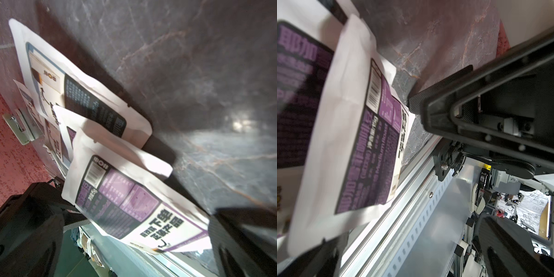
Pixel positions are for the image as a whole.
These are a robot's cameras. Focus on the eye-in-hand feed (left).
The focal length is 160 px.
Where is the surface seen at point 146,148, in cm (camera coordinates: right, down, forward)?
(0.5, 0.7, 11.2)

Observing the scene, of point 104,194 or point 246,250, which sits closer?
point 246,250

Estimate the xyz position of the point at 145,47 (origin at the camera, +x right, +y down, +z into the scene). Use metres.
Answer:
(0.003, -0.041, 0.074)

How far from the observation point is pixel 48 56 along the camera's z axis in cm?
11.0

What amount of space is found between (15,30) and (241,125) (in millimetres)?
157

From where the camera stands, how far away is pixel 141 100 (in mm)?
92

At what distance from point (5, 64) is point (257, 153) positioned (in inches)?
16.01

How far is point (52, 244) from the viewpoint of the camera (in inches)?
3.35

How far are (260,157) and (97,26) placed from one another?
10.2 centimetres

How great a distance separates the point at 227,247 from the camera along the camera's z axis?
0.081 metres

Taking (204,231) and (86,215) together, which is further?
(86,215)

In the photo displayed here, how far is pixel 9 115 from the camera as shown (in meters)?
0.413

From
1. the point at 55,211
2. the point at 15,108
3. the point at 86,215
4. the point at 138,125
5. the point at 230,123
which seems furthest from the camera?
the point at 15,108

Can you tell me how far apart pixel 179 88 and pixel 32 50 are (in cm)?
11.5

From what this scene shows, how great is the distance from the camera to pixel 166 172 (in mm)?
98

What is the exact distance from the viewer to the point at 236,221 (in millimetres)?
88

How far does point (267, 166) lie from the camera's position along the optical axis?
0.064m
